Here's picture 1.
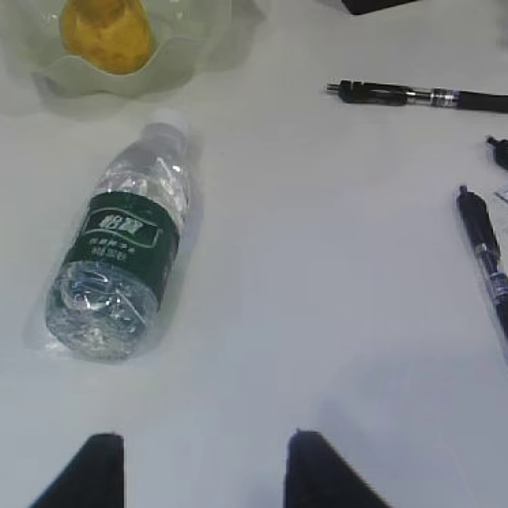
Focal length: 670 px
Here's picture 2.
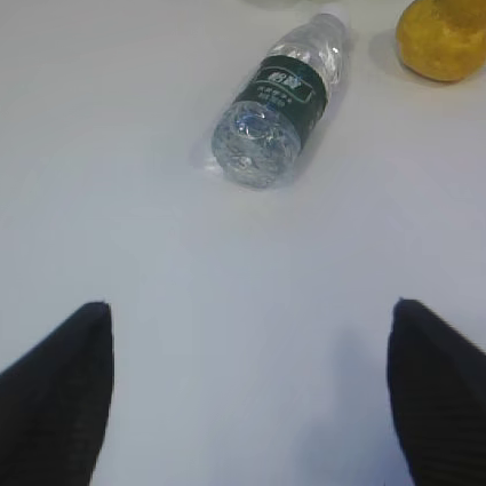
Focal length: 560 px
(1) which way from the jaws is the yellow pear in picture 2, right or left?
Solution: right
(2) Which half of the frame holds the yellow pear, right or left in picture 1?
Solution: left
